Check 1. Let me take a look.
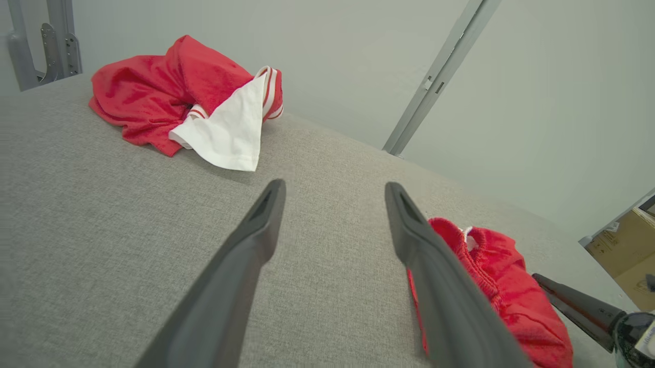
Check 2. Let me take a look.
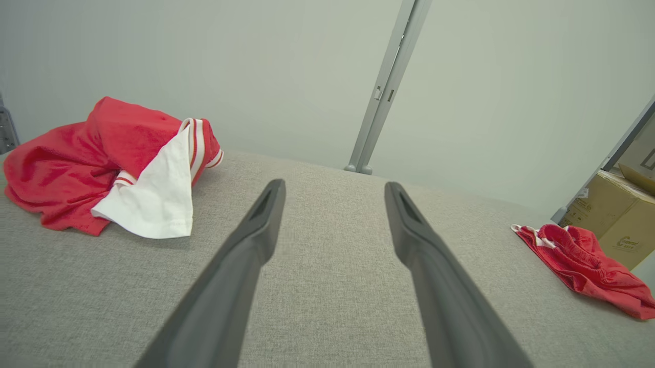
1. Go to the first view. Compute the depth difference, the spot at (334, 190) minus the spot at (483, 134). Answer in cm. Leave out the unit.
-45
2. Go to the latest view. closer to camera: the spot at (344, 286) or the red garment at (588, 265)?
spot at (344, 286)
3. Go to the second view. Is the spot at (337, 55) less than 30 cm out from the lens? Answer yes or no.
no
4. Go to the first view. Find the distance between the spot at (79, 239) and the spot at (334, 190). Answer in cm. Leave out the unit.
22
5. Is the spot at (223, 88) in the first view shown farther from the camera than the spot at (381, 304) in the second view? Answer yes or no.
yes
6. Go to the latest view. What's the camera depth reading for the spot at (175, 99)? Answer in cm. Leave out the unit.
56
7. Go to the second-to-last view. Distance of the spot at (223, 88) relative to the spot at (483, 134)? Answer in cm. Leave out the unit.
74
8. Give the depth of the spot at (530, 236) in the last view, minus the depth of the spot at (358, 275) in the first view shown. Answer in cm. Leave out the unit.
18
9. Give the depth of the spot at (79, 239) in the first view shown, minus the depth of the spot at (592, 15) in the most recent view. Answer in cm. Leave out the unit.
-44
